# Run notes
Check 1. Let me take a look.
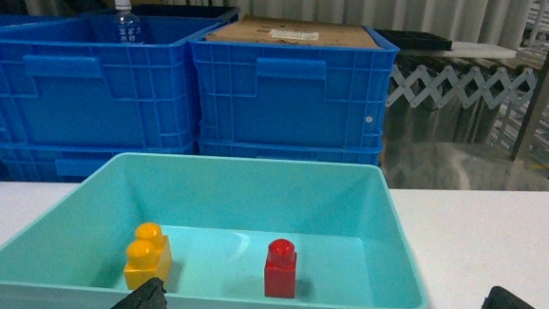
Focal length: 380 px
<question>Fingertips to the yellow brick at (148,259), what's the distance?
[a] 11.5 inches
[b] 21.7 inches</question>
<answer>a</answer>
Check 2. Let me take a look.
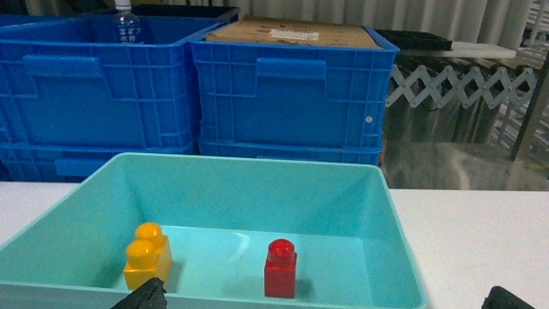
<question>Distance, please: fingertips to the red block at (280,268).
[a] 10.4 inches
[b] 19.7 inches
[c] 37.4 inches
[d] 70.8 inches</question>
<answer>a</answer>
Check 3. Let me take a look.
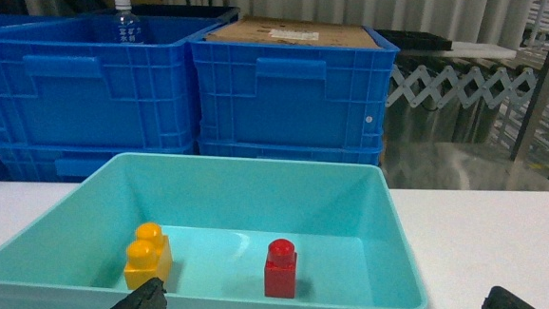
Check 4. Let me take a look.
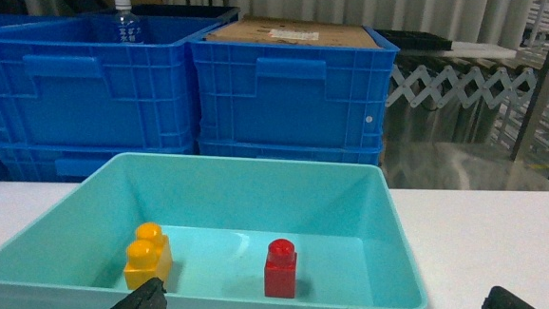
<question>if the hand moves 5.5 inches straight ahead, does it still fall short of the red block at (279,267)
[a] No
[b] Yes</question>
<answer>b</answer>
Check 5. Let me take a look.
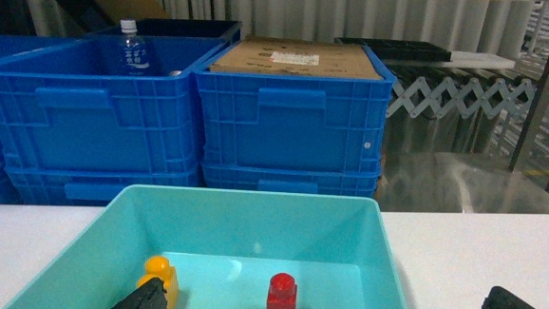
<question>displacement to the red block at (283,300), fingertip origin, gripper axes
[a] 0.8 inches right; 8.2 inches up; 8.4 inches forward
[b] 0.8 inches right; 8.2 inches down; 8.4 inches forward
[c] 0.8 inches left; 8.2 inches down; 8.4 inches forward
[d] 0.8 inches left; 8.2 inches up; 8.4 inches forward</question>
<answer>c</answer>
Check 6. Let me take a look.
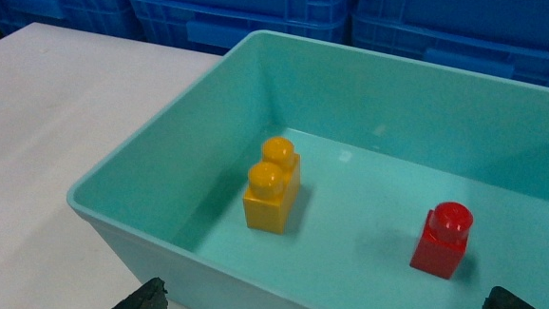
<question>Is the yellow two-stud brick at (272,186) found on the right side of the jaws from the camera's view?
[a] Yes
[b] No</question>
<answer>b</answer>
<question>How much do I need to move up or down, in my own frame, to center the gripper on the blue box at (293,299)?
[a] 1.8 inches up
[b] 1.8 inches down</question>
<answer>b</answer>
